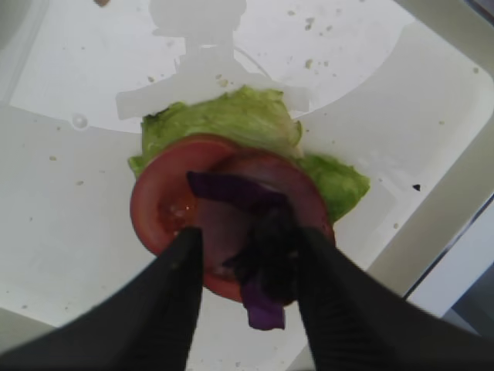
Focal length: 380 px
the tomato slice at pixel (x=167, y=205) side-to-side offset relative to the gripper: Left by 3.5 centimeters
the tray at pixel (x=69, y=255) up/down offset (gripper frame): Down by 4.4 centimeters
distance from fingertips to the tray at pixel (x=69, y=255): 12.1 centimeters
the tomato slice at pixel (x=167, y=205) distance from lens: 15.9 centimeters
